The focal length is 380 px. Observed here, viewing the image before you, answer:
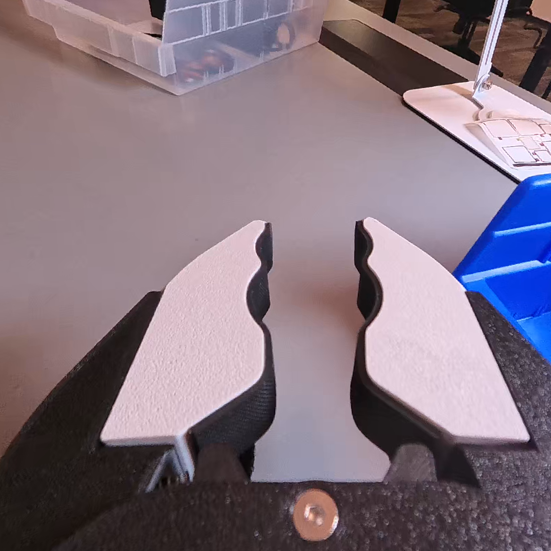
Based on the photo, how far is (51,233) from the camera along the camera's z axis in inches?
9.79

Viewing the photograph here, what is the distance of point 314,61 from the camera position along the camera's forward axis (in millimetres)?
469

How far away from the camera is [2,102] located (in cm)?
34.4

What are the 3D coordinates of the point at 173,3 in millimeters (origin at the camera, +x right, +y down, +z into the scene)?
(-81, -227, 307)

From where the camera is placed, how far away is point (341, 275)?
0.239 meters

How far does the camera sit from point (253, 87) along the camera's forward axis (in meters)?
0.402

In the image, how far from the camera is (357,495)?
2.09 inches

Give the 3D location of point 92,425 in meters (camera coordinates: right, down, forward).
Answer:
(-0.030, 0.024, 0.070)

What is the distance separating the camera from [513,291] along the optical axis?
19.2 cm

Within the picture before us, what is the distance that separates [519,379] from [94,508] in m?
0.073

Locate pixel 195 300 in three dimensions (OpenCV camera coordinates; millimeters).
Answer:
(-18, 5, 95)

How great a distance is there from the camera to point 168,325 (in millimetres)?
88

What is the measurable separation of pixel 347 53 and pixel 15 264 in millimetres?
470

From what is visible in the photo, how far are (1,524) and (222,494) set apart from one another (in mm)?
31

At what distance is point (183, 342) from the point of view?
83 mm
